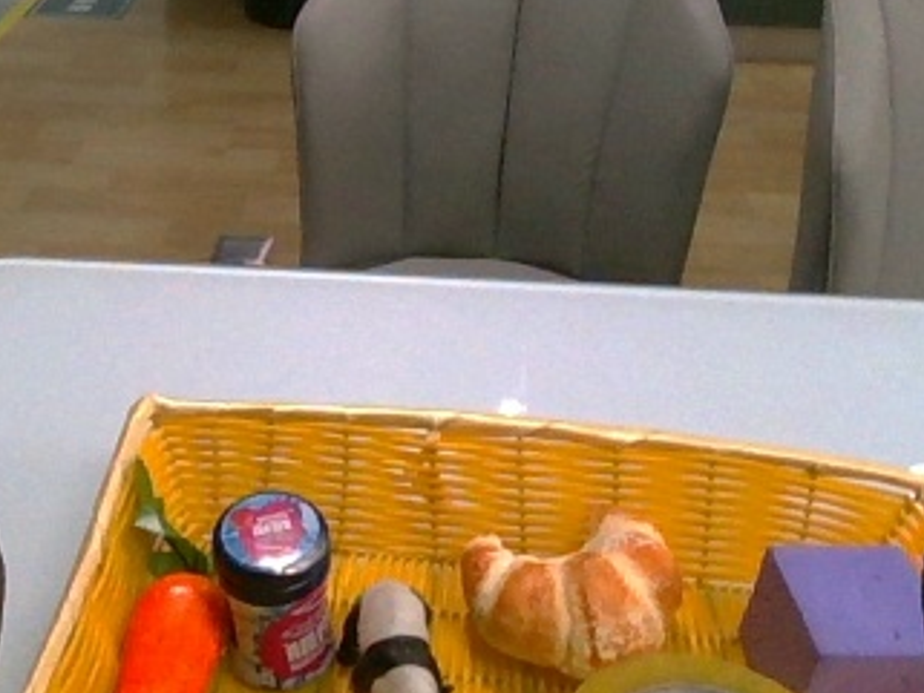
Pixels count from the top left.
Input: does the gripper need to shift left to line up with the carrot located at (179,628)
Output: Yes.
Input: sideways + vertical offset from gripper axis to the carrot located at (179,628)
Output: Left: 0.077 m, then down: 0.278 m.
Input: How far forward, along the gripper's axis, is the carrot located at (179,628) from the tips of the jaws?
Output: 0.267 m.
